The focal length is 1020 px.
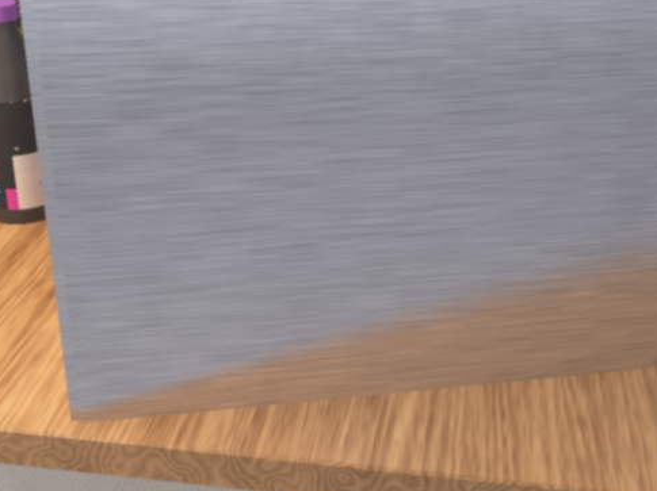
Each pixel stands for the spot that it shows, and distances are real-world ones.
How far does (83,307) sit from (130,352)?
4.3 centimetres

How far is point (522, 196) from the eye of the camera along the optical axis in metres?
0.637

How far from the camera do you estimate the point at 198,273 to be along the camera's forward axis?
2.042ft

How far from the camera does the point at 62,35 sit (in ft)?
1.781

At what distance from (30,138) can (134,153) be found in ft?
1.107

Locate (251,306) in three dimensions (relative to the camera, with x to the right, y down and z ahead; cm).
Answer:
(-4.8, 3.8, 63.9)

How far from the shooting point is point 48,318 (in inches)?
30.32

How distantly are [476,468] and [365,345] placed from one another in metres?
0.107

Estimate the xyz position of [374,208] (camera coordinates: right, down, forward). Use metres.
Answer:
(0.028, -0.022, 0.623)

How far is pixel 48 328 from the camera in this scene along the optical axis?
0.758 metres

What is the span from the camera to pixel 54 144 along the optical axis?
1.869 feet

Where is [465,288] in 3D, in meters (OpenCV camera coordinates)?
(0.089, 0.028, 0.661)

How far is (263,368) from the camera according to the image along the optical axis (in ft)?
2.173

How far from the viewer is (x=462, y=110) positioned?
0.603 m

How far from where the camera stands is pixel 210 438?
644mm
